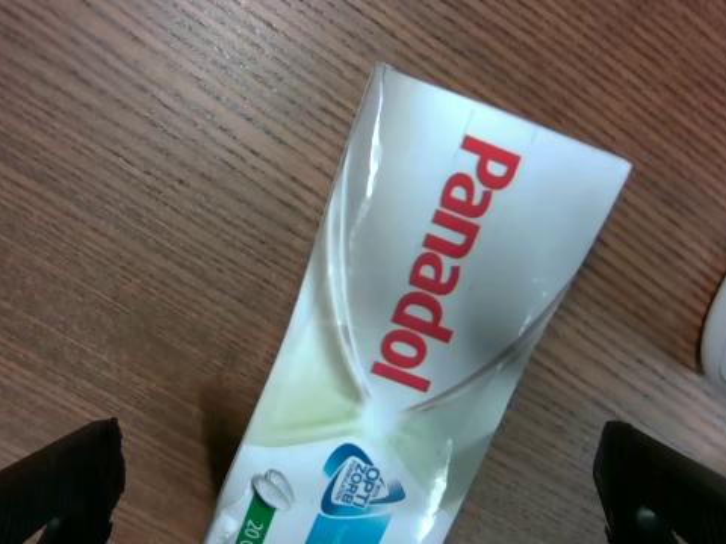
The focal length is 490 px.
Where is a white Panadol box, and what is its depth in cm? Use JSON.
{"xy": [474, 195], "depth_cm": 8.9}
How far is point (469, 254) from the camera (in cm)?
9.0
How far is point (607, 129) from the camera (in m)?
0.114
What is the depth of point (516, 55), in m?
0.112
